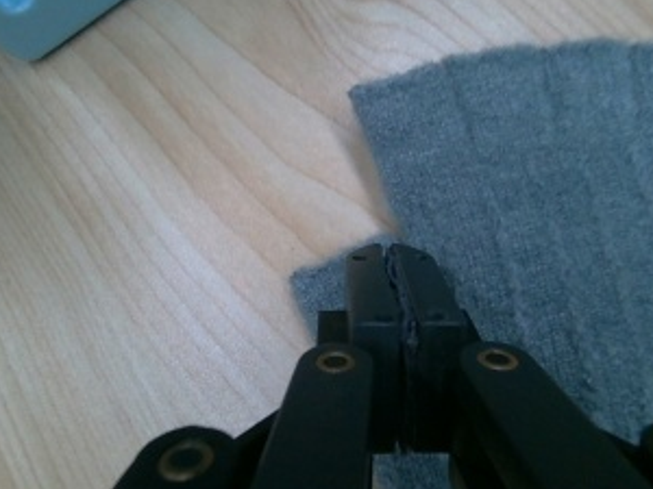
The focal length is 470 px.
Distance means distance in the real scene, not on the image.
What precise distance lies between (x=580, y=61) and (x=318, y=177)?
7.5 centimetres

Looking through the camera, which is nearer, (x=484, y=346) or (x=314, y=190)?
(x=484, y=346)

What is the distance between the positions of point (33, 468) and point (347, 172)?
0.109 m

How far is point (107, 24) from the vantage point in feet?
0.461

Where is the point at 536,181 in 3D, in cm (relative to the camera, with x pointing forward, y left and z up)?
(11.8, -5.3, 1.6)

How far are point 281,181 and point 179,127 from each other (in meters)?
0.033

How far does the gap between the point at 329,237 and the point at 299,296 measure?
17 mm

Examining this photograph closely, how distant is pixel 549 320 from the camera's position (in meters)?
0.093

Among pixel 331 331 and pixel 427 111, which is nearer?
pixel 331 331

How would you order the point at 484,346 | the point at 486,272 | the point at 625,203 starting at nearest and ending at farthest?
the point at 484,346 → the point at 486,272 → the point at 625,203

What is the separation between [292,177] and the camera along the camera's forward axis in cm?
12.6

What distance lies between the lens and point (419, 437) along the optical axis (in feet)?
0.248

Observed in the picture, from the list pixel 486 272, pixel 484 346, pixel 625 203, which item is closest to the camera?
pixel 484 346

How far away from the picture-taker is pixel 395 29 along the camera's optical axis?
0.428ft

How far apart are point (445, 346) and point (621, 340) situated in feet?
0.207

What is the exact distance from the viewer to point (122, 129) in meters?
0.134

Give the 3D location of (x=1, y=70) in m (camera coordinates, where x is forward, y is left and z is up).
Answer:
(0.142, 0.095, 0.051)

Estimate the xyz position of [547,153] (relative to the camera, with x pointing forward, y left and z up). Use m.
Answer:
(0.119, -0.057, 0.023)

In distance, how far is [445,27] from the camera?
0.423ft

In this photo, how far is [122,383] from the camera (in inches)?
4.77

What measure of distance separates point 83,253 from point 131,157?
29 mm

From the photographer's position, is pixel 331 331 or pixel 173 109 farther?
pixel 173 109

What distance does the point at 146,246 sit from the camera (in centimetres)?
12.7
